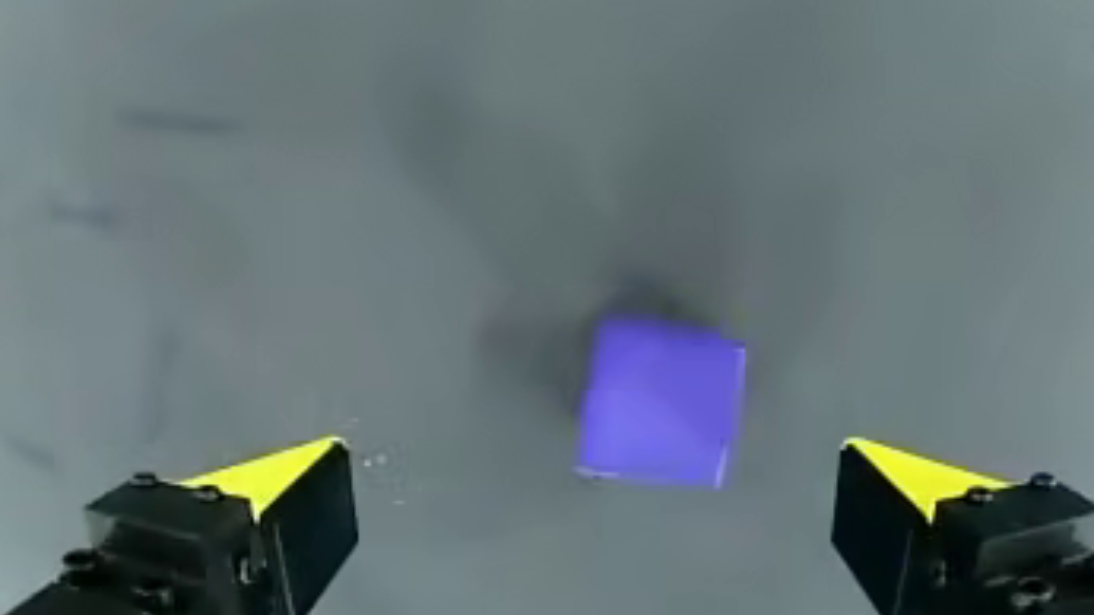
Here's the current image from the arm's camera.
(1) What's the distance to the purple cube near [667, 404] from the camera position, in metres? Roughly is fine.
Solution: 0.13 metres
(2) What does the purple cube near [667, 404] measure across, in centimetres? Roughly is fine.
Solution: 3 centimetres
